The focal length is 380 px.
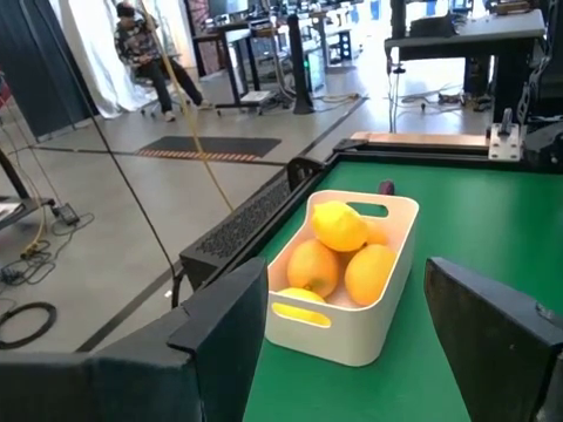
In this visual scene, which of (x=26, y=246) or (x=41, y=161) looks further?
(x=41, y=161)

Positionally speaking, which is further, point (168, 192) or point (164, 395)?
point (168, 192)

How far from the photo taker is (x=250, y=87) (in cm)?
470.3

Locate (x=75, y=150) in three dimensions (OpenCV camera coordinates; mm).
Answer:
(-2197, -647, 4261)

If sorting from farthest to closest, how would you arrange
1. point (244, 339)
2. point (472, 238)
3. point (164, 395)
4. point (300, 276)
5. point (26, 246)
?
point (26, 246) > point (472, 238) > point (300, 276) > point (244, 339) > point (164, 395)

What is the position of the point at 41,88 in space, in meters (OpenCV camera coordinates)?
(-2.652, -1.361, 4.440)

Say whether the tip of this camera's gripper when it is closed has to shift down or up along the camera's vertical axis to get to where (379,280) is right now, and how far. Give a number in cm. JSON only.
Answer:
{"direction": "down", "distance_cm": 4.9}

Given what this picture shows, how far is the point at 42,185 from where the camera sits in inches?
134.81

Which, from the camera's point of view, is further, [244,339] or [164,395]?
[244,339]

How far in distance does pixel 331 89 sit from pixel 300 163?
3930 mm

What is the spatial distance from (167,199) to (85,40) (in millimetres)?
3083

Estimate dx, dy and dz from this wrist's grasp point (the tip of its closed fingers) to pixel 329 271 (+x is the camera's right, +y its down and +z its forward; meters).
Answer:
(0.032, 0.045, 0.295)

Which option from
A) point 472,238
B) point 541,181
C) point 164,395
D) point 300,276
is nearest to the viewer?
point 164,395

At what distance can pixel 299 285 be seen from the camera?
402 millimetres

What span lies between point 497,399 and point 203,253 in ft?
3.456

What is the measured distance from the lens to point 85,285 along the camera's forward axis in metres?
2.059

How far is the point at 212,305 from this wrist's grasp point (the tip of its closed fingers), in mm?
45

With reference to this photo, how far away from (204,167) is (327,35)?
9.100ft

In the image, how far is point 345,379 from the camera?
0.339 m

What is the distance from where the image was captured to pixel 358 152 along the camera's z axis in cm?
74.6

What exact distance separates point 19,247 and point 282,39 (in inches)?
126.83

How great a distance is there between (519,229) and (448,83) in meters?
3.635

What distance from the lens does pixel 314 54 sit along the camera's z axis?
4.443m

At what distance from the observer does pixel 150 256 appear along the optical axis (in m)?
2.195

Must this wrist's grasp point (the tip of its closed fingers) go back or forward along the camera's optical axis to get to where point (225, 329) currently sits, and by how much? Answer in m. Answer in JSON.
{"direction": "back", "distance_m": 0.035}

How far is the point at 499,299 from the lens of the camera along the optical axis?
73mm

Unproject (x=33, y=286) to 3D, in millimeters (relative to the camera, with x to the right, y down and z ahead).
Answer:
(-1322, 406, 2135)
